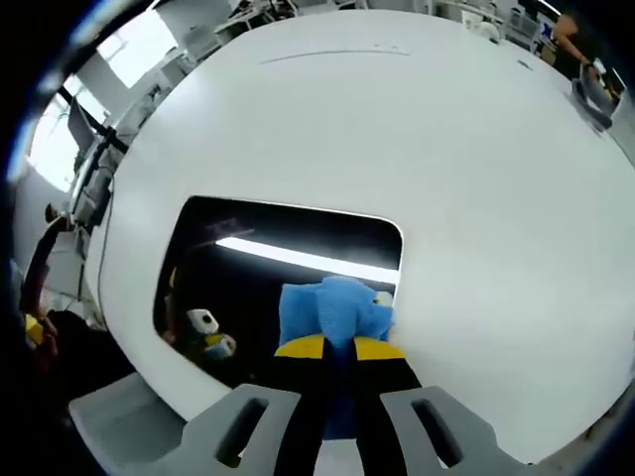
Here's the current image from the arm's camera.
Operator: Find which of the spot at pixel (400,164) and the cloth at (332,309) lies farther from the camera.
Robot: the spot at pixel (400,164)
Operator: What's the camera's distance to the spot at pixel (442,240)? No need to be exact. Spell it out.
Robot: one hundred thirty-seven millimetres
Operator: Between the spot at pixel (390,219) and the spot at pixel (442,240), how far is it? No need to be exact. Spell it out.
Robot: forty-two millimetres
Operator: Less than 100 millimetres from the camera: is that where the spot at pixel (431,228) is?
Robot: no
Operator: Need depth of the spot at pixel (152,209) from the camera. No need to be exact. Spell it out.
Robot: two hundred fifteen millimetres
Operator: how far the cloth at (332,309) from the spot at pixel (431,228)
No need to be exact. Spell it out.
Robot: ninety-two millimetres
Operator: what is distance of the spot at pixel (237,385) to the camera
No need to be exact. Spell it out.
Robot: one hundred twenty-six millimetres
